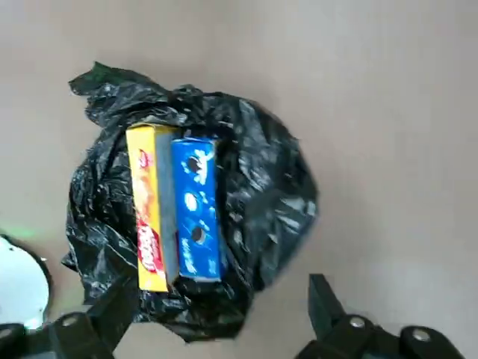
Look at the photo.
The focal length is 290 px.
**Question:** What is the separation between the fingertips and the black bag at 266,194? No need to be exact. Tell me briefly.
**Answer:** The distance from the fingertips to the black bag at 266,194 is 14 cm.

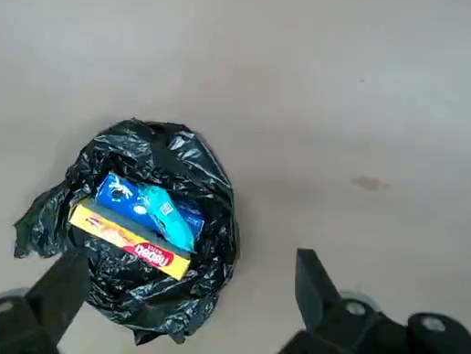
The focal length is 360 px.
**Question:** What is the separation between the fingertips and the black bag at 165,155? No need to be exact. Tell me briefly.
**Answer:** The distance from the fingertips to the black bag at 165,155 is 39 cm.

